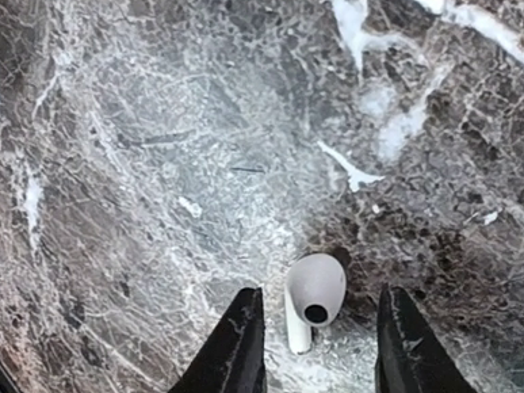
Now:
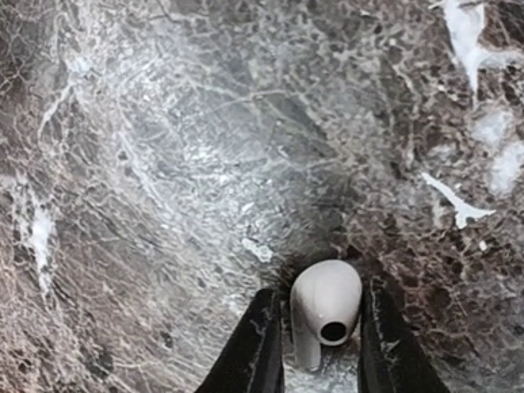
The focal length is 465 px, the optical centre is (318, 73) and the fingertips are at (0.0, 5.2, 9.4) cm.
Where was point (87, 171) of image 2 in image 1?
[67, 144]
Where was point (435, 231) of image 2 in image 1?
[331, 193]
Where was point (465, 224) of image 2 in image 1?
[357, 188]
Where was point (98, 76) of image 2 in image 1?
[76, 68]
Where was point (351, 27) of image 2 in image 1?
[258, 21]
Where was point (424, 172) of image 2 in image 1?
[319, 141]
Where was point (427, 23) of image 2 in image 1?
[318, 15]
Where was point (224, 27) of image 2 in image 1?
[165, 26]
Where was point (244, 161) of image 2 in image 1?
[179, 132]
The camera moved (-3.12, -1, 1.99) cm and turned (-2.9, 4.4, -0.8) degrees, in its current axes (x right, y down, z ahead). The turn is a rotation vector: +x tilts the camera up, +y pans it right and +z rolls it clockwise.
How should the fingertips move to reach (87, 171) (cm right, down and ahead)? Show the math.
Same point in image 1: (67, 144)
Lens distortion: too large to triangulate
Estimated depth ≈ 10.6 cm
Right of the camera ≈ -5.9 cm
Down from the camera ≈ 2.5 cm
From the fingertips = (right, down, depth) − fingertips = (-5.9, 2.5, 10.6) − (0.0, 5.2, 9.4) = (-5.9, -2.7, 1.2) cm
Between the fingers? no
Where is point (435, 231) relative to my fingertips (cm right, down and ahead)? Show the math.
Same point in image 1: (331, 193)
Lens distortion: large, but it has little effect on this depth
Without the rotation = (331, 193) rotated by (2.9, -4.4, 0.8) degrees = (294, 168)
Shift in x = 294 − 435 = -141 px
Pixels from centre = 294 − 318 = -24 px
Depth = (focal length × move right − pixels from centre × move ahead) / shift = (465 × (-3.12) − (-24) × 1.99) / (-141) = (-1450.8 − (-47.76)) / (-141) = -1403.04 / (-141) = 10.0 cm
Right of the camera ≈ 2.6 cm
Down from the camera ≈ 3.6 cm
From the fingertips = (right, down, depth) − fingertips = (2.6, 3.6, 10.0) − (0.0, 5.2, 9.4) = (2.6, -1.6, 0.6) cm
Between the fingers? maybe
